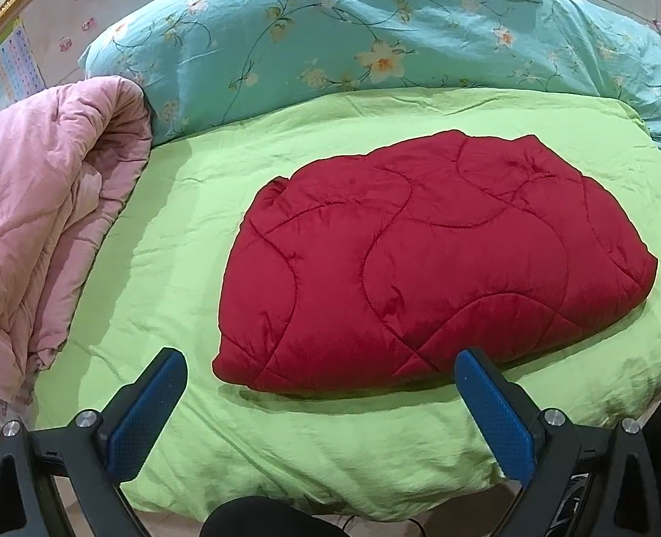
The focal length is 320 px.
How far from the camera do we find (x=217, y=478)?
256 millimetres

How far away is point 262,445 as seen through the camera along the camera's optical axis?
27.5cm

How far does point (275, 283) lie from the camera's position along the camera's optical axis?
0.30 metres

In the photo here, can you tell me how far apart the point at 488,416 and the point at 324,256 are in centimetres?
23.4

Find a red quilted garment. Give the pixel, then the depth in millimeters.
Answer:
(430, 260), 276 millimeters

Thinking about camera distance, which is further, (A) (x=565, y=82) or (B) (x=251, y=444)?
(A) (x=565, y=82)

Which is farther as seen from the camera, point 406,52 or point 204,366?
point 406,52

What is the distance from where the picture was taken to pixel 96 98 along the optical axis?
0.43 metres

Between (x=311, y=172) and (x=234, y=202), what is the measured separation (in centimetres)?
18.1

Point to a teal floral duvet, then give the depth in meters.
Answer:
(388, 39), 0.531 meters

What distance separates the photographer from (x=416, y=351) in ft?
0.85

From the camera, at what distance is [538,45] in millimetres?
533

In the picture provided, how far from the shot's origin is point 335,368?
26.5 cm

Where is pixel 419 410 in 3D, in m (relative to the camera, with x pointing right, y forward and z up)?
(0.087, 0.282, -0.139)

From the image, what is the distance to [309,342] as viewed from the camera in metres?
0.27

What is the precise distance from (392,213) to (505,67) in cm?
61.1

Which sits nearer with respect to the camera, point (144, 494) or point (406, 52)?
point (144, 494)

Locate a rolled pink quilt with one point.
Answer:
(11, 229)

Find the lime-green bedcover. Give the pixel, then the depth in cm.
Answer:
(171,250), 47.4 cm

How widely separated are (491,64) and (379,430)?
2.538ft

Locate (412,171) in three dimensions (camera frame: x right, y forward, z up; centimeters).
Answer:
(10.3, 37.6, 12.0)
